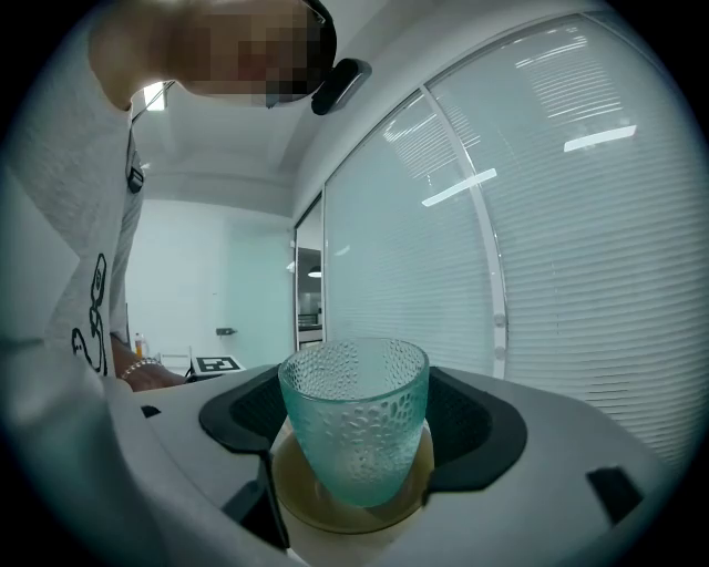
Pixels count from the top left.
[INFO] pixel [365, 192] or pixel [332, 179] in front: pixel [365, 192]
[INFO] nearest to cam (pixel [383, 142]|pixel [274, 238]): pixel [383, 142]
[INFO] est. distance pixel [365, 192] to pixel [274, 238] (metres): 1.48
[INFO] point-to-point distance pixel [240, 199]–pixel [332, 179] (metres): 1.38
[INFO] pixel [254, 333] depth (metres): 1.64
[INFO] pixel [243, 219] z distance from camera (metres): 1.77
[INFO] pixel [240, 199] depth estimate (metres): 1.78
